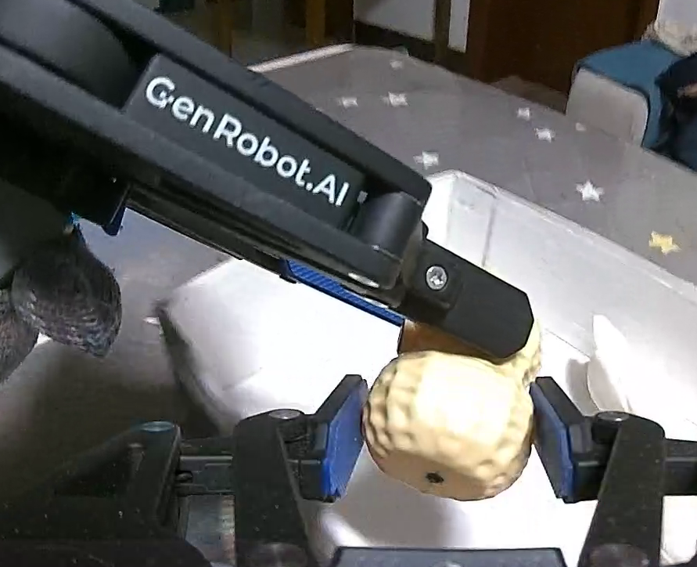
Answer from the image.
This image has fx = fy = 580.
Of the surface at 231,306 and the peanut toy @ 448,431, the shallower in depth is the peanut toy @ 448,431.
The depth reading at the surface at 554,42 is 2232 millimeters.
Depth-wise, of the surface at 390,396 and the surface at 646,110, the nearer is the surface at 390,396.
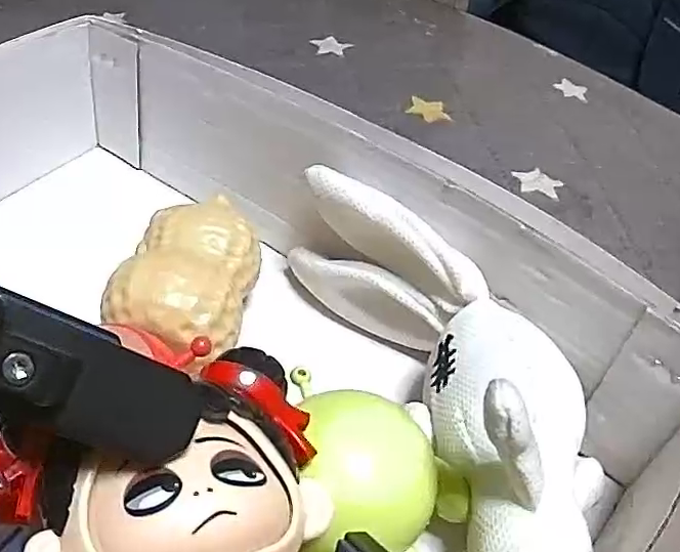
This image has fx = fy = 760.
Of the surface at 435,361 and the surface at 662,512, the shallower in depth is the surface at 662,512.
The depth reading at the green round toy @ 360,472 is 179 millimeters.
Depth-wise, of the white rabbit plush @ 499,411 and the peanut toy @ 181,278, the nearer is the white rabbit plush.
